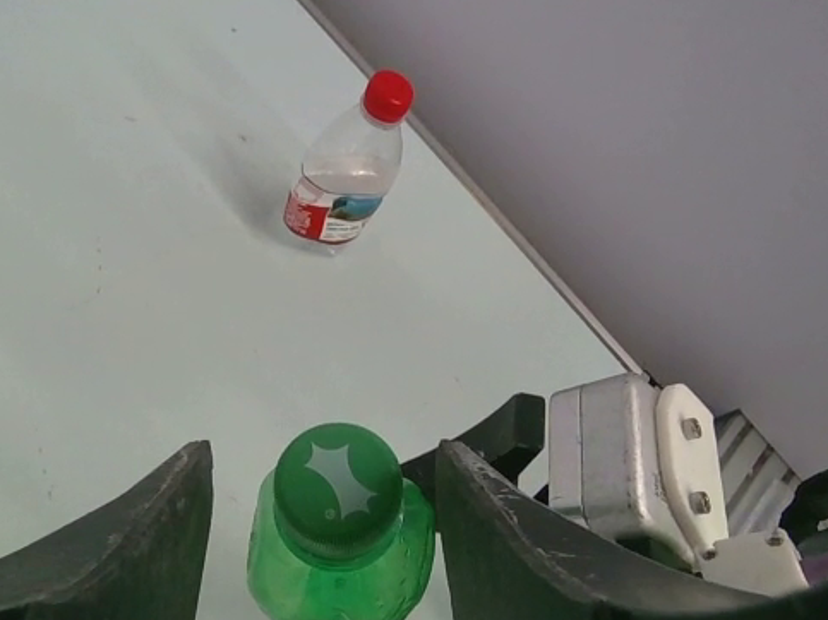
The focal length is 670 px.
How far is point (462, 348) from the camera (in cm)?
59.0
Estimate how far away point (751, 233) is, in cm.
57.0
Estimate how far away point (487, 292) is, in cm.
62.8
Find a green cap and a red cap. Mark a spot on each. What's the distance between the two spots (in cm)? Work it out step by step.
Green cap: at (336, 488), depth ≈ 15.2 cm
Red cap: at (390, 96), depth ≈ 43.9 cm
Gap in the image plane ≈ 21.5 cm
Depth gap = 43.9 - 15.2 = 28.7 cm
Total distance = √(gap in the image plane² + depth gap²) = √(21.5² + 28.7²) = 35.9 cm
